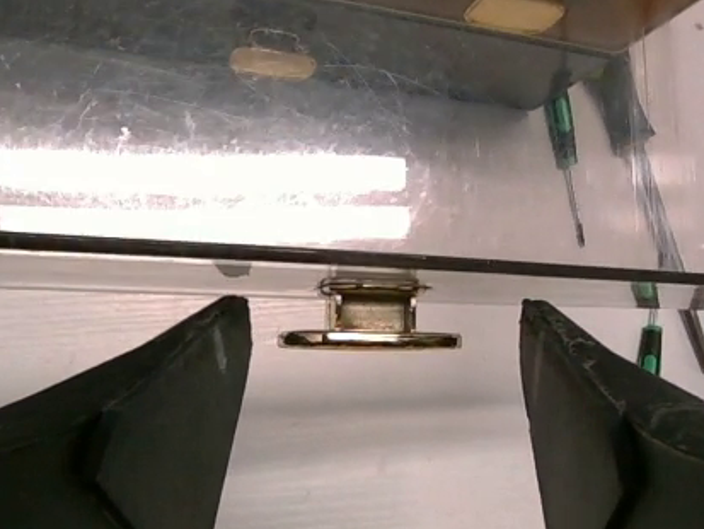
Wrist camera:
Query: what is distance between the point at column 34, row 289 and the point at column 125, row 231
(in centimetres) Roughly is fine. Just the number.
Result: 5
Query: What's the depth to the point at column 125, row 231? (in centimetres) Roughly is fine. Just the number.
Result: 32
Query: Say which is more distant from the camera: the point at column 672, row 424 or the point at column 500, row 31.
Result: point at column 500, row 31
Query: The point at column 500, row 31 is how far from the point at column 358, row 465? (in centimetres) Roughly is fine. Just the number.
Result: 22
Query: Which is further off, the point at column 358, row 465 or the point at column 561, row 379?
Result: point at column 358, row 465
Query: Depth to the point at column 34, row 289, please. (in centimetres) Roughly is fine. Just the number.
Result: 31
Query: For this image, determine the depth of the point at column 276, row 524. (in centimetres) Roughly is fine. Just the number.
Result: 32
